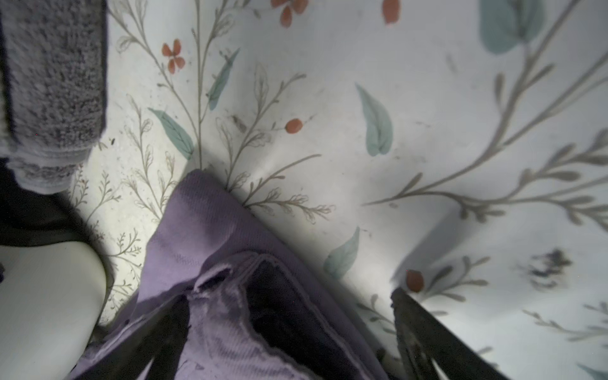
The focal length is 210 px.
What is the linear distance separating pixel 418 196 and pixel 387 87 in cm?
4.1

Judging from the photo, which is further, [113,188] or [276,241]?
[113,188]

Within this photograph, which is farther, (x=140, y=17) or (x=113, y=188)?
(x=113, y=188)

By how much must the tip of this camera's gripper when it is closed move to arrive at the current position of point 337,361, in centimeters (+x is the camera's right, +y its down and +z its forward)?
(2.1, 2.5, 0.2)

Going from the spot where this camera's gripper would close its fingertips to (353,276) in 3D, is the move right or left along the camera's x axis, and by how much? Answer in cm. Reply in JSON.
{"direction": "right", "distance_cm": 3.2}

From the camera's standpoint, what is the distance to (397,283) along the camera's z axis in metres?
0.100

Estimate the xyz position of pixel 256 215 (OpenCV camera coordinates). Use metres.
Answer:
(-0.020, 0.016, 0.117)

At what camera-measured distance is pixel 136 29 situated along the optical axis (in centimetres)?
10.7

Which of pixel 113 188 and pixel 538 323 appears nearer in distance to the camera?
pixel 538 323

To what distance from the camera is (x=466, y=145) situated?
0.242 feet

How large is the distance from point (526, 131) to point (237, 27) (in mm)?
109

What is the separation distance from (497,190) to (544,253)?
0.027 m

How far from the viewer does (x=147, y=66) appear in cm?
11.2

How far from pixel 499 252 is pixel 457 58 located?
0.224ft

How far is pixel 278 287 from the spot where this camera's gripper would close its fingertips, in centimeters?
1.1

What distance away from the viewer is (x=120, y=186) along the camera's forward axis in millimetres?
154

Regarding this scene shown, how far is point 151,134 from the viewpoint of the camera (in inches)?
4.98

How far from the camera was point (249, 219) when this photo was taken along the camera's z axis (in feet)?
0.364

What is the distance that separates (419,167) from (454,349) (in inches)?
2.16

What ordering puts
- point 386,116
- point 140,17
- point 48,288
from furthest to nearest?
1. point 48,288
2. point 140,17
3. point 386,116

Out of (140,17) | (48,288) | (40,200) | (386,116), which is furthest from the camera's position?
(40,200)

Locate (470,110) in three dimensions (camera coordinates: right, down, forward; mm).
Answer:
(59, -23, 70)

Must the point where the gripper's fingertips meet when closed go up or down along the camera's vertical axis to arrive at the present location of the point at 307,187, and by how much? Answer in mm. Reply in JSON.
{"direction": "up", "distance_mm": 49}

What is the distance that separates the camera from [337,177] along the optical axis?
9.4 centimetres

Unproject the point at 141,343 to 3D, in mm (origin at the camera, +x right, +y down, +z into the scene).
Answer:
(-45, 44, 64)

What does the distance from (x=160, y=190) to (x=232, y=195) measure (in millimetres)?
57

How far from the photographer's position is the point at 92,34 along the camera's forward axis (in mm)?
105
